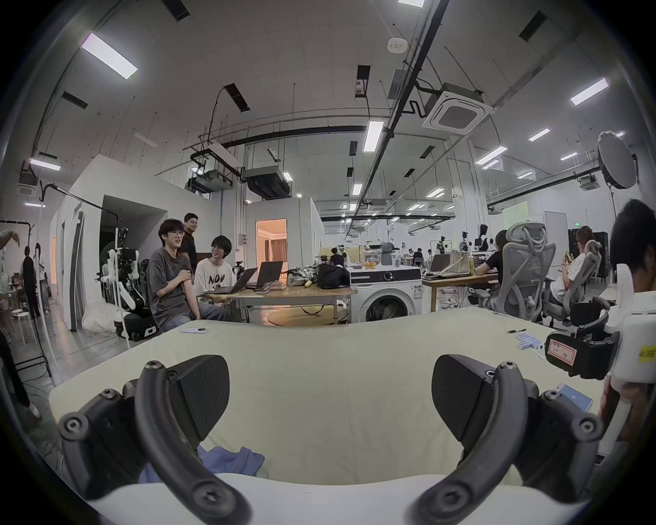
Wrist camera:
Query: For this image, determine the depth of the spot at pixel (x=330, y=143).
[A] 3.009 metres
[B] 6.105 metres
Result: B
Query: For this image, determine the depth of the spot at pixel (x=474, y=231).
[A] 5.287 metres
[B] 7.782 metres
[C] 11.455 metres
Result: A
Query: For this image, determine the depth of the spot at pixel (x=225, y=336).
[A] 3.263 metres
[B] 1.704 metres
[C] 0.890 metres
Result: C
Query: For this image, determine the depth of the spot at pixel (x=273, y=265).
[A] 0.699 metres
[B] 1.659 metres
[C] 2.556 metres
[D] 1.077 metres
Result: B
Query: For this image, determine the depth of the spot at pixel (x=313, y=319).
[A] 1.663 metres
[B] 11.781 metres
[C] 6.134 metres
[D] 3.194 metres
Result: A
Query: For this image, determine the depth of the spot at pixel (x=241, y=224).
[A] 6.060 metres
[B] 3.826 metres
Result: A
